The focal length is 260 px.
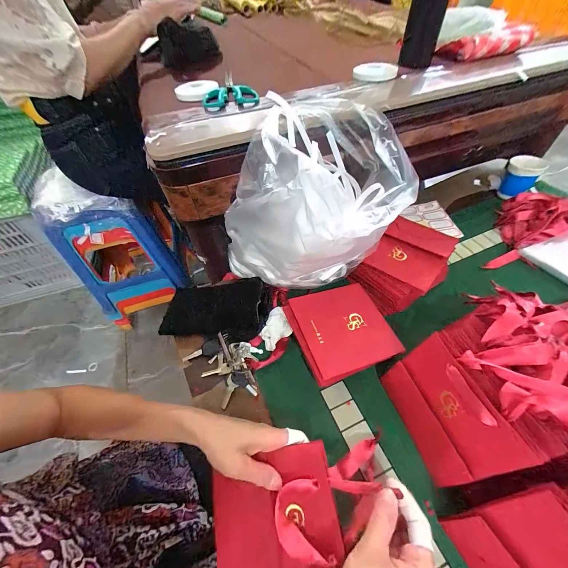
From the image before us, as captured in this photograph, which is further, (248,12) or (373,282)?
(248,12)

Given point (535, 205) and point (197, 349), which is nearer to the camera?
point (197, 349)

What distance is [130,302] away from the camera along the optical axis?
3.166 ft

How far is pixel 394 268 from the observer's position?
44.9cm

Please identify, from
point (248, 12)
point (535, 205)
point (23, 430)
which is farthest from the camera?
point (248, 12)

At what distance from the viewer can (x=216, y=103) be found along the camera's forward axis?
17.77 inches

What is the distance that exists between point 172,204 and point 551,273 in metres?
0.709

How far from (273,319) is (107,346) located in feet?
3.016

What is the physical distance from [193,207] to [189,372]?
28.0cm

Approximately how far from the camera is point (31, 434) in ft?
1.001

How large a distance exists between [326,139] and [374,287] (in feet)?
0.867

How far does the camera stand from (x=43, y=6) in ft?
1.566

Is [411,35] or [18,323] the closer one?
[411,35]

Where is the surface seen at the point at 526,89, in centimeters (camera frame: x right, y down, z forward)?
(45.0, -36.2, 47.7)

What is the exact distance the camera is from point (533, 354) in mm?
270

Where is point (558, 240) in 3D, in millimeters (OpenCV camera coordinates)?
(548, -87, 513)

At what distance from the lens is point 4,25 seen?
1.456 ft

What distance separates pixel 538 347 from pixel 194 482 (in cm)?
51.3

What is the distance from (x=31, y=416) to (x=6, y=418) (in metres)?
0.020

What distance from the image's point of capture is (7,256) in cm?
103.9

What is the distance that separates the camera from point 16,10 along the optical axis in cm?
43.3

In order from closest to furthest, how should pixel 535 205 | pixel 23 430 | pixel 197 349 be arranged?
pixel 23 430 < pixel 197 349 < pixel 535 205

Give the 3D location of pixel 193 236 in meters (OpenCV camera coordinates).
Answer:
(-0.351, -0.183, 1.001)
